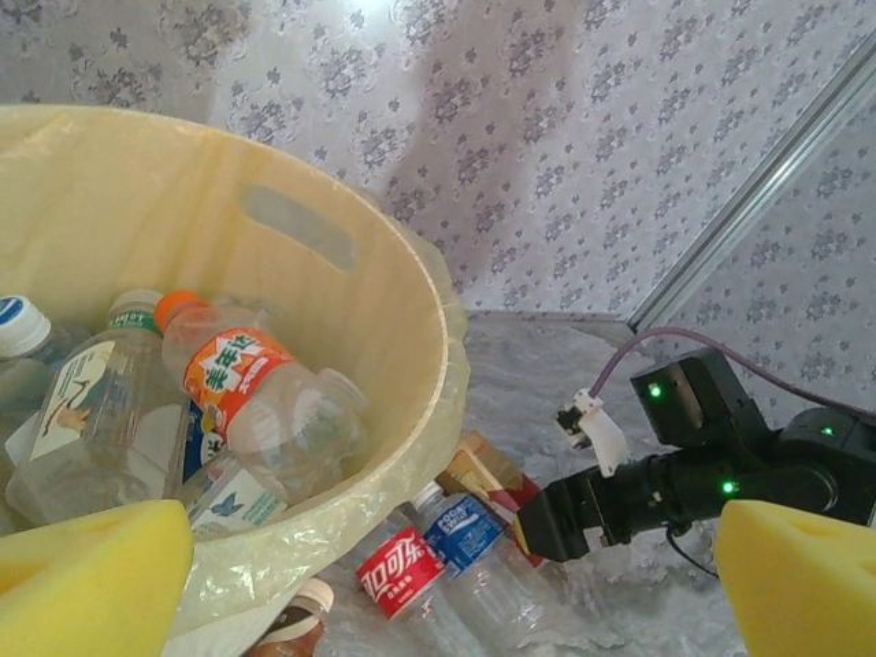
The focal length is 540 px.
Which way should the end effector shift to line up with the white cap seen at [25, 327], left or right?

left

fingertips to the white cap seen at [25, 327], forward component along the gripper's axis only in centimeters? Number only.

20.0

